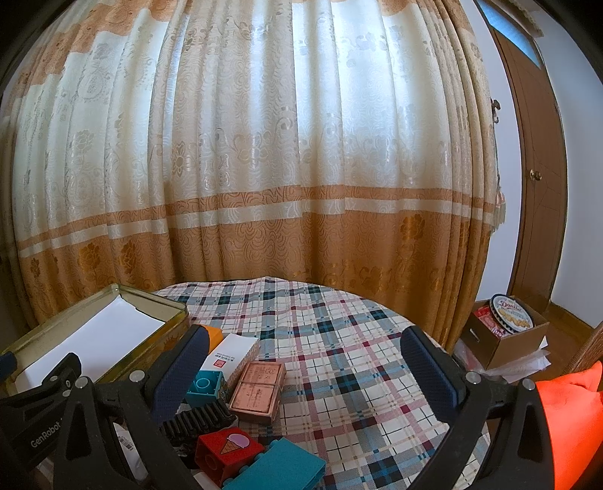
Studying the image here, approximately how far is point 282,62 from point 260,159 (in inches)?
9.09

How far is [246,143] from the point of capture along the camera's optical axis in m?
0.436

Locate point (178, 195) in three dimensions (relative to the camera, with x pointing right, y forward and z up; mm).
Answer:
(-286, 457, 146)

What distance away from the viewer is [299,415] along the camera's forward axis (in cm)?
17.9

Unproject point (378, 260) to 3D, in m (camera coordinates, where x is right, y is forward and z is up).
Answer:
(0.202, 0.611, -0.001)

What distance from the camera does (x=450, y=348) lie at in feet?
2.200

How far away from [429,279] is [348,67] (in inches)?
25.17

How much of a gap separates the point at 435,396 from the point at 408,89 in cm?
74.7

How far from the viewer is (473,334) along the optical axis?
26.61 inches

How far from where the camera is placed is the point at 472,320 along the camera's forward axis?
2.269 ft

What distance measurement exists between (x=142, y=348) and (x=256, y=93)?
511mm

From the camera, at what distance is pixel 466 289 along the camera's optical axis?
598mm

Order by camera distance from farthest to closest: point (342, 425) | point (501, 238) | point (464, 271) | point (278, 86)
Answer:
point (501, 238)
point (464, 271)
point (278, 86)
point (342, 425)

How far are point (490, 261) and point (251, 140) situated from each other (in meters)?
1.059

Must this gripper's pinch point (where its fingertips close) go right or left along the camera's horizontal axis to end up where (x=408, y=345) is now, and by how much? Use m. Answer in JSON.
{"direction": "right", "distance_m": 0.047}

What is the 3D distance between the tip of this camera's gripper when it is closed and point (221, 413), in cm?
10.3

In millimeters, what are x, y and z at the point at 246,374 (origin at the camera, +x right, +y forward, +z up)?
(-59, 212, -117)

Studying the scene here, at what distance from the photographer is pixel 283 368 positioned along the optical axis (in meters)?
0.219

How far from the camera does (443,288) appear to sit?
0.587 m

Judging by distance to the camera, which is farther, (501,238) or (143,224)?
(501,238)

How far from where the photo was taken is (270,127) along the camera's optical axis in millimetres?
420

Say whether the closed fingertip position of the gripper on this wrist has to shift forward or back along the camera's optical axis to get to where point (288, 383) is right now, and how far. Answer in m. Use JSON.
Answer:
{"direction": "forward", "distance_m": 0.090}

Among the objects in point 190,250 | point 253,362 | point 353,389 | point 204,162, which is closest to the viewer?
point 353,389

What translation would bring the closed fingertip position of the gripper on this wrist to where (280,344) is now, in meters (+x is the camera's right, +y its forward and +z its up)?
(-0.031, 0.154, -0.072)

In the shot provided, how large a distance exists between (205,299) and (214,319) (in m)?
0.069

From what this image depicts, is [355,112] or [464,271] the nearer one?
[355,112]

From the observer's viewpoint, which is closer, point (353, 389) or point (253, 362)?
point (353, 389)
